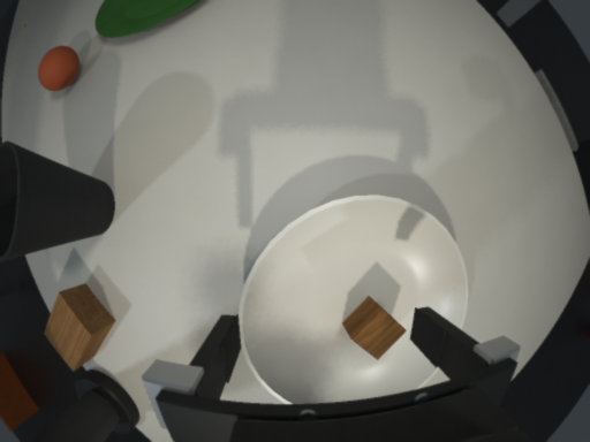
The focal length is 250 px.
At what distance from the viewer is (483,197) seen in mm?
198

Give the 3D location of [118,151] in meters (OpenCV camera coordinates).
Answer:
(-0.167, -0.066, 0.184)

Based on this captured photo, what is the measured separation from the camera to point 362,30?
0.634 feet

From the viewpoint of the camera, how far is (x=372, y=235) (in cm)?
18.3

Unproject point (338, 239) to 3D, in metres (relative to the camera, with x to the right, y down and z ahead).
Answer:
(0.032, 0.014, 0.182)

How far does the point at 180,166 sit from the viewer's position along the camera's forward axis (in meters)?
0.187

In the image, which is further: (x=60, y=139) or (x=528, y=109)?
(x=528, y=109)

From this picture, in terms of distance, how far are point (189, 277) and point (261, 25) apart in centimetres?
24.7

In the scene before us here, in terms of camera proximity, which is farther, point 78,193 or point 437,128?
point 437,128

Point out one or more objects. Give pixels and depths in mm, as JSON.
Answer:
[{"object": "cup", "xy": [47, 203], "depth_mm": 97}, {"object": "block", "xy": [77, 325], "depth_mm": 143}, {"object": "cube", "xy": [372, 328], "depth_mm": 157}, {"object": "bowl", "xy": [333, 284], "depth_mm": 188}, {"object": "ball", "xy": [63, 73], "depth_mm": 149}]

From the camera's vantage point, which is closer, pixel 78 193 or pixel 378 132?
pixel 78 193

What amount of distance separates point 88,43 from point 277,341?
0.419 metres

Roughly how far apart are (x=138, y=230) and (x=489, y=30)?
1.682 ft

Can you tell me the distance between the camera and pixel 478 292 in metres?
0.199

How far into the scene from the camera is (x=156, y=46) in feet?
0.606

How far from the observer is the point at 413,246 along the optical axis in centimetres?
18.1

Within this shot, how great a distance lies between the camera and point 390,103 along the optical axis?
194 millimetres

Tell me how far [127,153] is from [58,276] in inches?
6.60
